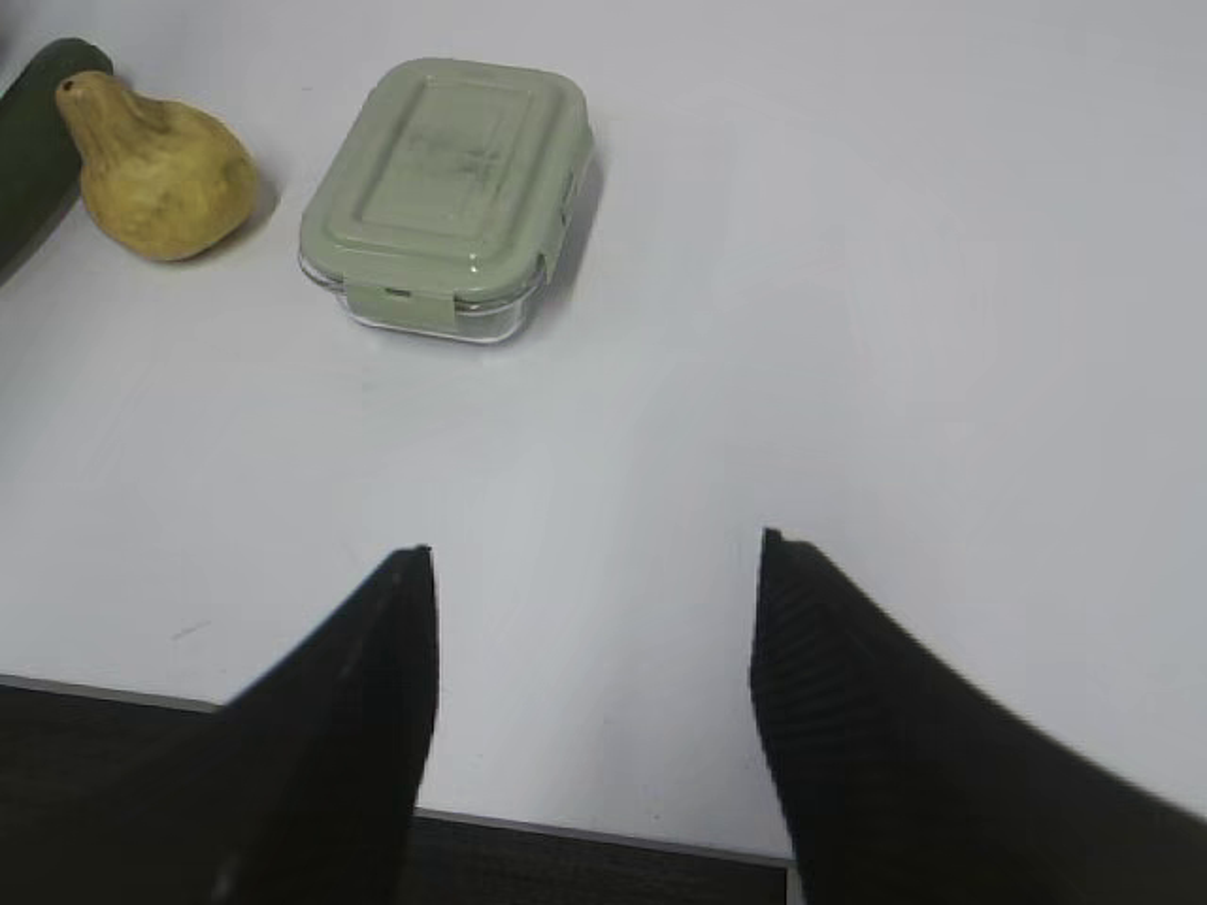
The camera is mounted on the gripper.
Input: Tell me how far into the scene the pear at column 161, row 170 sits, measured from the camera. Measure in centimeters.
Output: 40
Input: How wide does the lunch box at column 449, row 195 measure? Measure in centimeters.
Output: 11
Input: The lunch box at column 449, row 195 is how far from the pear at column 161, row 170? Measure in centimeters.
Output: 13
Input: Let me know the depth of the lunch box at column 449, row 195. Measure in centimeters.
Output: 39
